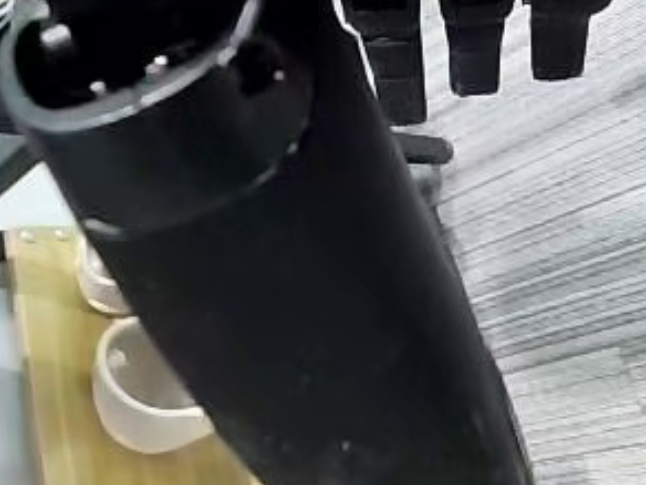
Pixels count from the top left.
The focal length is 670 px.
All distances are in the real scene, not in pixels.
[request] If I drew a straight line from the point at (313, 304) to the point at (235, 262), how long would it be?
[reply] 1.1 cm.
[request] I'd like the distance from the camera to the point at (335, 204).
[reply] 7.3 cm.
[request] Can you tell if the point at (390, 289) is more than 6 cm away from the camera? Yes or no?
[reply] Yes.
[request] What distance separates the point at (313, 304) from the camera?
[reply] 7.7 cm.
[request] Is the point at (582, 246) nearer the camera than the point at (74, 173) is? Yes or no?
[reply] No.
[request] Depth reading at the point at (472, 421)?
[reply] 10.0 cm.
